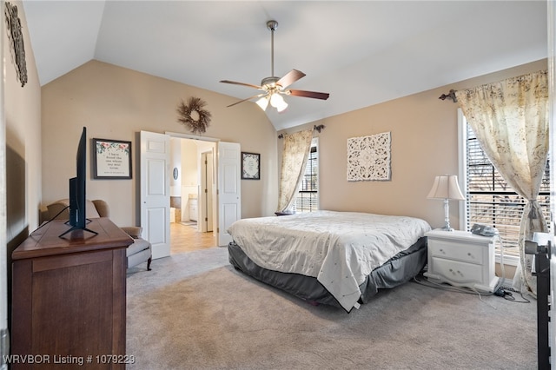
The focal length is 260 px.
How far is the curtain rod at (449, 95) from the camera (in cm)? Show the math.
Edge pixels: (438, 97), (456, 97)
True size: about 23.4 cm
Apparent size = 456 - 438 = 18 px
Depth = focal length * true size / apparent size = 260 * 23.4 / 18 = 338.0 cm
